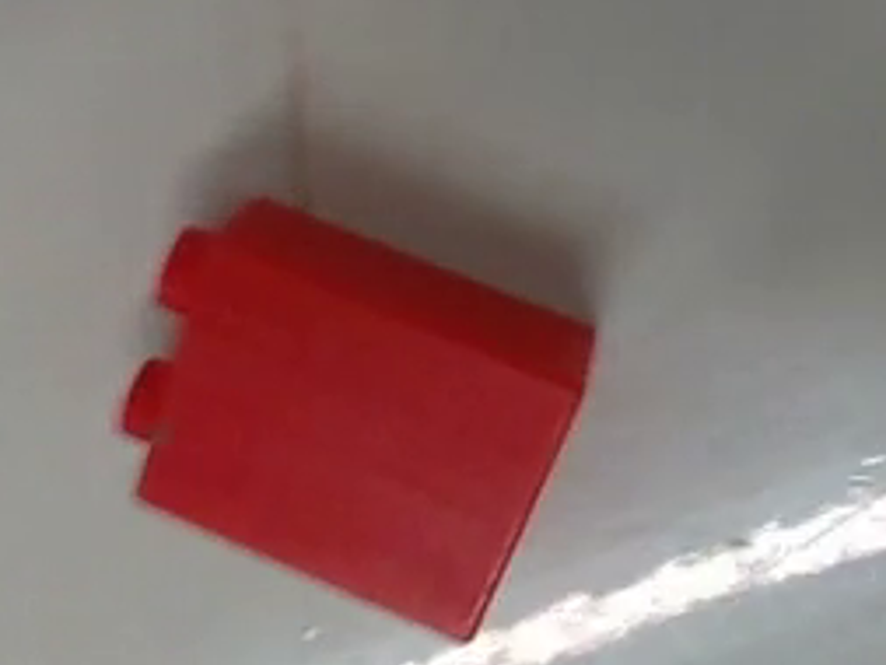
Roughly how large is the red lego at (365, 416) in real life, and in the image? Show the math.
Real size ≈ 3.8 cm
Opposite edges: (180, 339), (539, 488)
Size in the image = √((539 − 180)² + (488 − 339)²) = 389 px
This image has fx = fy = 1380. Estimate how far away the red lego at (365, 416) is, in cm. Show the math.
Depth = focal length × real size / size in the image = 1380 × 3.8 / 389 = 13.5 cm
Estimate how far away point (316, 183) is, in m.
0.14
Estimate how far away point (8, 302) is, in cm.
15.8
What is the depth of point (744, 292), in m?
0.13
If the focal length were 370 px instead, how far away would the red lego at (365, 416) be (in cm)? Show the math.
Depth = focal length × real size / size in the image = 370 × 3.8 / 389 = 3.6 cm
